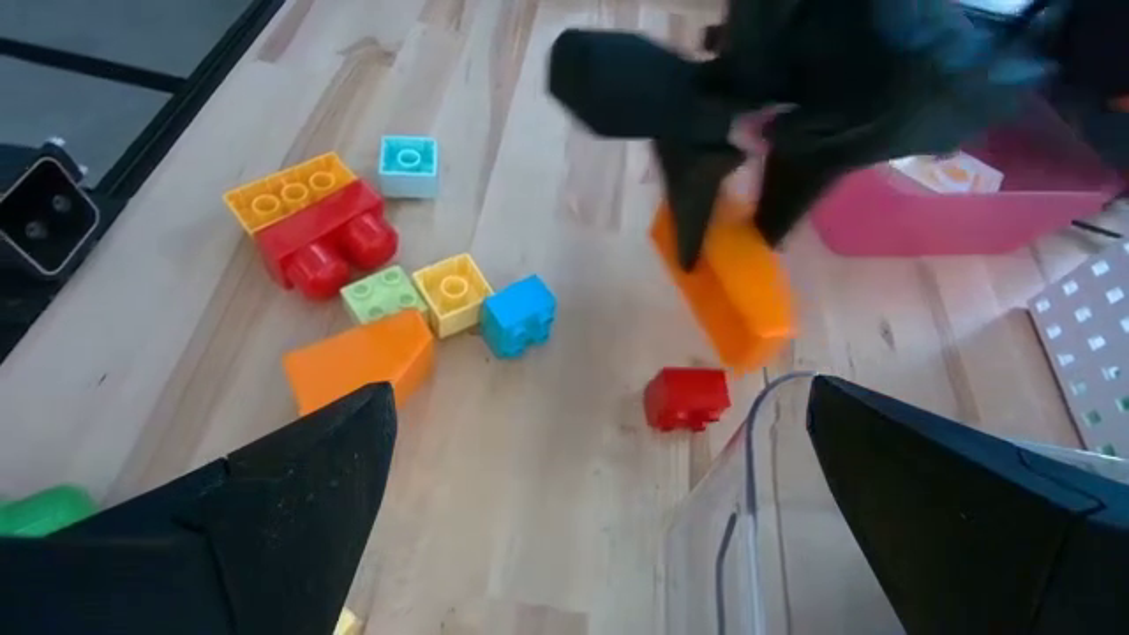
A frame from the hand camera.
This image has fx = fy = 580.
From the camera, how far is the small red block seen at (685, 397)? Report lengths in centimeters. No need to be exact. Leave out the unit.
27

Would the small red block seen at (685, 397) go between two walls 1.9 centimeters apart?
nope

